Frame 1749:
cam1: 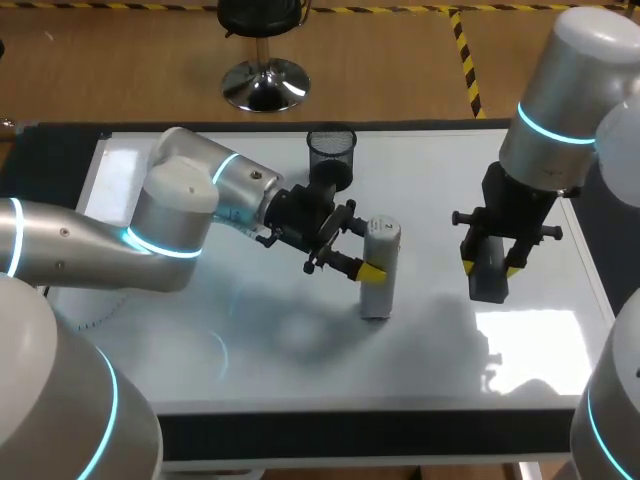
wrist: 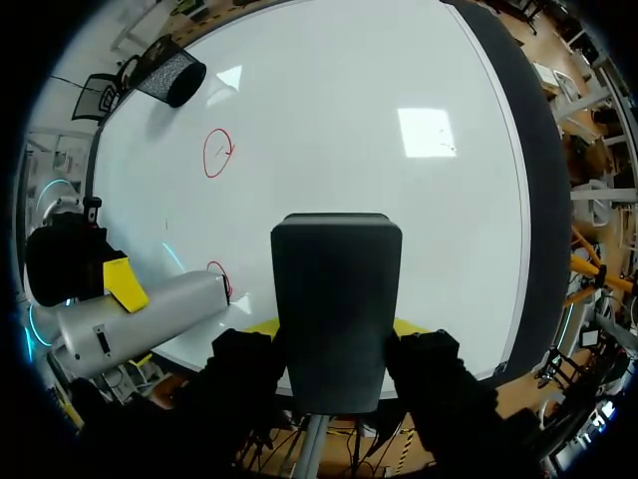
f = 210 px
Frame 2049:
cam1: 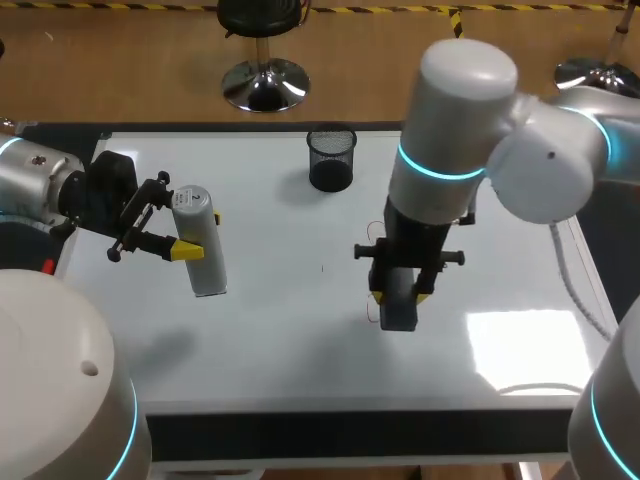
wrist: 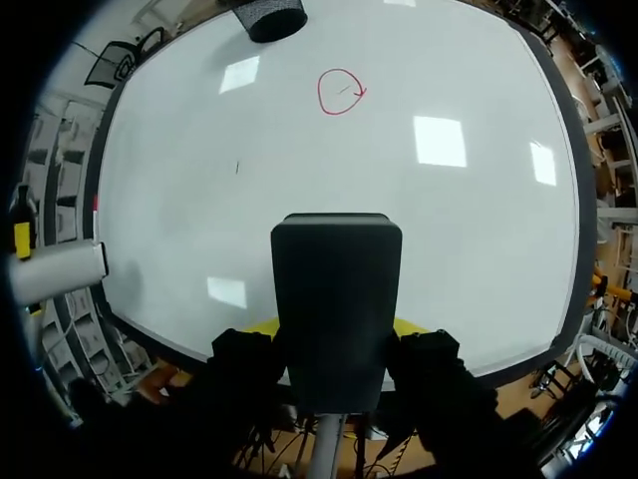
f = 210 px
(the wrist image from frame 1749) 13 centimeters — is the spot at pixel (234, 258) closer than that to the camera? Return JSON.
{"result": false}
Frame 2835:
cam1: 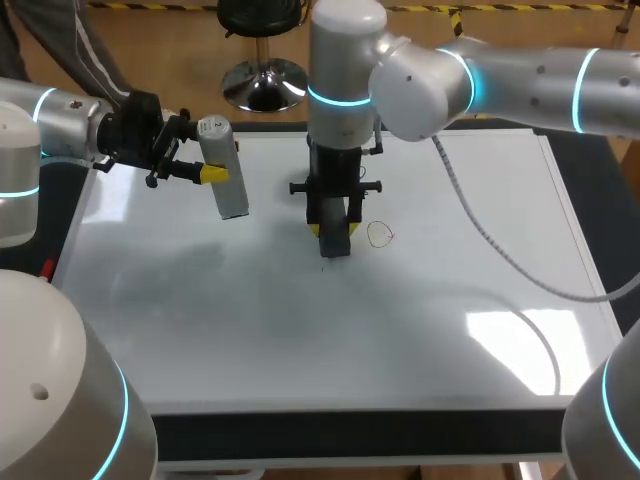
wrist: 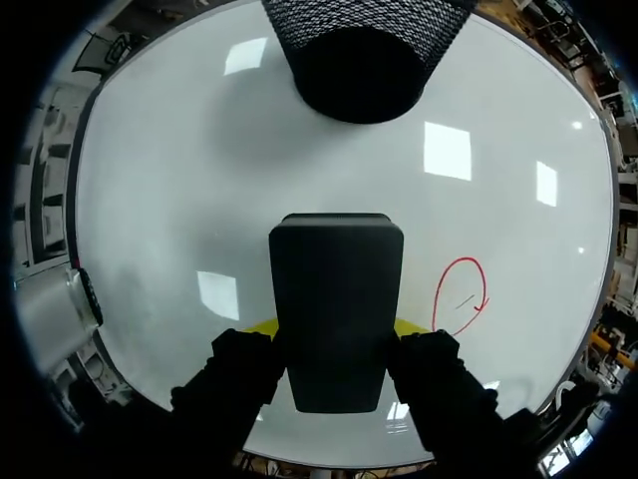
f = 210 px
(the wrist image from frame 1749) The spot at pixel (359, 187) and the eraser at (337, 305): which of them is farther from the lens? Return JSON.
{"result": "spot at pixel (359, 187)"}
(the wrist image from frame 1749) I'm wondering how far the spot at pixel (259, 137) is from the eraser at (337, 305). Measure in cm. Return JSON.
{"result_cm": 18.8}
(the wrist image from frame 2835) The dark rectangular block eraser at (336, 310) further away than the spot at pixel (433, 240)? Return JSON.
{"result": false}
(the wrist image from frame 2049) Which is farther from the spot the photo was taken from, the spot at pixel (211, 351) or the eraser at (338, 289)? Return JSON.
{"result": "spot at pixel (211, 351)"}
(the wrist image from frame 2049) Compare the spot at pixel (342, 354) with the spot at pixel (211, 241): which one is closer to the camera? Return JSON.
{"result": "spot at pixel (342, 354)"}
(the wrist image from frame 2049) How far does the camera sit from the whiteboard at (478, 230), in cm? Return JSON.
{"result_cm": 16.4}
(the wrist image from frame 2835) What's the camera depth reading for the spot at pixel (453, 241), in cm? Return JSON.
{"result_cm": 11.4}
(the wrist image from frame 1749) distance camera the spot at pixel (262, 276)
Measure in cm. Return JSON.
{"result_cm": 20.7}
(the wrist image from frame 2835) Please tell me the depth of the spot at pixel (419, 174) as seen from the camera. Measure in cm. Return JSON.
{"result_cm": 10.9}
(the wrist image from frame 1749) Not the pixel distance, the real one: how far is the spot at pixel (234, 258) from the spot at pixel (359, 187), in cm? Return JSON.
{"result_cm": 14.9}
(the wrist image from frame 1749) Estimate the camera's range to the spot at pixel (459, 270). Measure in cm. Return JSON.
{"result_cm": 17.8}
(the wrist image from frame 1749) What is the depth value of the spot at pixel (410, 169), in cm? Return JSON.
{"result_cm": 17.5}
